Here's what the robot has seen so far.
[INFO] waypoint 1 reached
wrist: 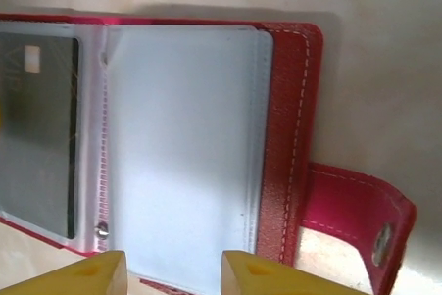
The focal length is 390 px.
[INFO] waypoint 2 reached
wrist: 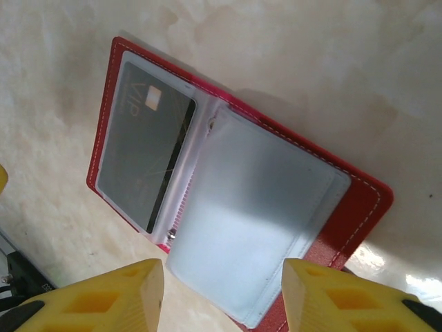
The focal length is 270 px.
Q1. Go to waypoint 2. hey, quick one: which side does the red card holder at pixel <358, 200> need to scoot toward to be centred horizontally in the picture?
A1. left

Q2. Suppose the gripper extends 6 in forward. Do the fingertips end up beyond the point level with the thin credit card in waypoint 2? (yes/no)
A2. Yes.

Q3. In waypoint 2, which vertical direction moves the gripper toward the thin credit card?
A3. up

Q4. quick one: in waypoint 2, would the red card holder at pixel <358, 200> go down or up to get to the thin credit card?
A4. up

